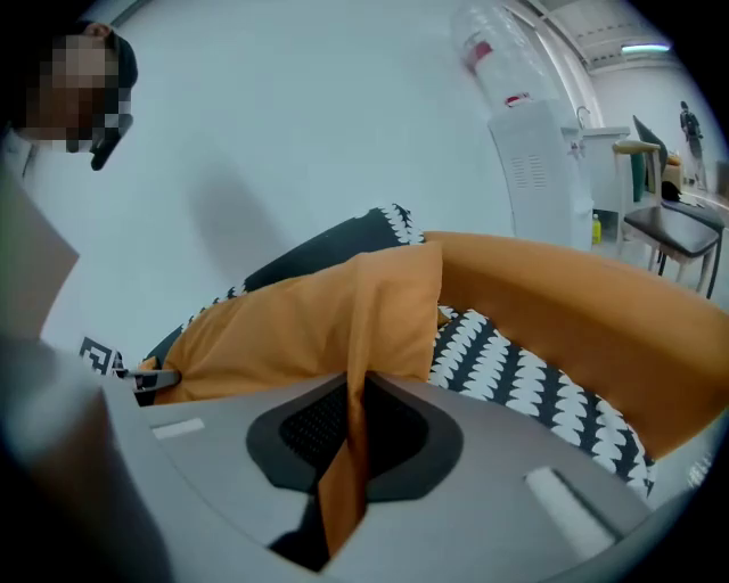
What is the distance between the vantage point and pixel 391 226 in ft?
1.383

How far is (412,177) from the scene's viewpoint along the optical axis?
0.461 m

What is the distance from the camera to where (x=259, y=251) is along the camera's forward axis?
432 mm

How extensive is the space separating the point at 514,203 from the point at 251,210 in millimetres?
981

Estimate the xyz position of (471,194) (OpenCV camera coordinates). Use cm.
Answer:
(38.5, -34.5, 52.2)

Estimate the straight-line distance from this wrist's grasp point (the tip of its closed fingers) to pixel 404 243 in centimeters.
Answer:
37.3

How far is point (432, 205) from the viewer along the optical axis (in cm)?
50.5

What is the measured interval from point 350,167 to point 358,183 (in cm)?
5.0

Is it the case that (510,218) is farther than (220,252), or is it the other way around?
(510,218)

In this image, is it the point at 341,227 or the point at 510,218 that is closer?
the point at 341,227

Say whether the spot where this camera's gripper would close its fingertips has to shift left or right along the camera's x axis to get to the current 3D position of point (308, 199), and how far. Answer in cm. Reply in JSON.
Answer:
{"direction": "left", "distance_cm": 14.6}

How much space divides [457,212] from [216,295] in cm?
83.9

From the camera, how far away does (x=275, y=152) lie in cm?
35.5

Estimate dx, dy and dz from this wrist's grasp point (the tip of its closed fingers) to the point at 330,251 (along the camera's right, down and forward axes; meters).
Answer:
(-0.078, -0.147, 0.311)

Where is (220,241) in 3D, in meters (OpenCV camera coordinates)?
(-0.409, -0.133, 0.394)

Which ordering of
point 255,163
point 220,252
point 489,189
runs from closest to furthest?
point 255,163 < point 220,252 < point 489,189

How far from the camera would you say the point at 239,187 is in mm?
362

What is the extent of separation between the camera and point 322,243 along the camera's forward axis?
0.426 metres

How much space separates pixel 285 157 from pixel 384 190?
0.950ft

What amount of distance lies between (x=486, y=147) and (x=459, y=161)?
0.183m

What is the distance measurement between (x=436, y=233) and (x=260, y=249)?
0.481 meters

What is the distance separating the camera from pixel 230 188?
356 millimetres

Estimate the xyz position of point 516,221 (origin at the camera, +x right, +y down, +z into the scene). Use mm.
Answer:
(684, -305, 599)

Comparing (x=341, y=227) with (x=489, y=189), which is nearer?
(x=341, y=227)

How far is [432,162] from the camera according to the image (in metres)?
0.457

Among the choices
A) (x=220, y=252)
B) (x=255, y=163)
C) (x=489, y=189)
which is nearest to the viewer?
(x=255, y=163)
